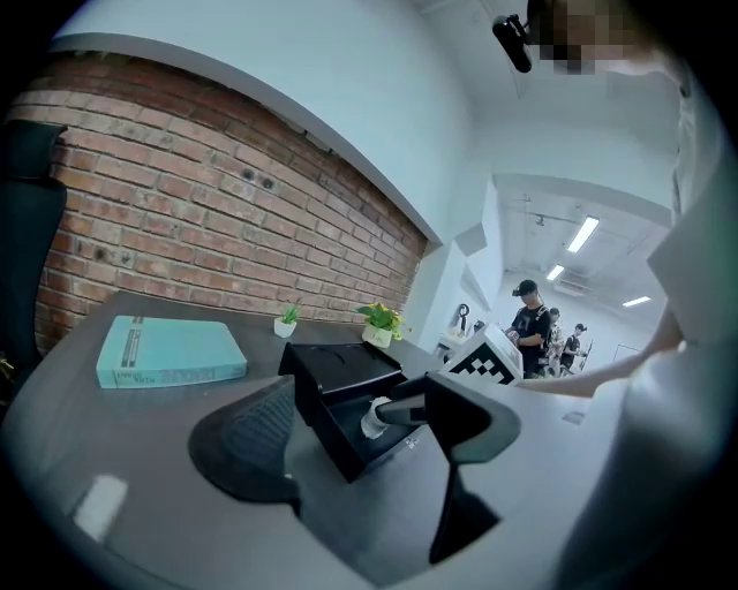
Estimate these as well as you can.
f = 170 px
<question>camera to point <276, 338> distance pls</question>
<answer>461 millimetres</answer>
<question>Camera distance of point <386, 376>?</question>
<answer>352 millimetres</answer>
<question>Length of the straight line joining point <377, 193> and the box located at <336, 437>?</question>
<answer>914 millimetres</answer>
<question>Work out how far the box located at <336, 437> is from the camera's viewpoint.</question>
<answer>187 millimetres</answer>
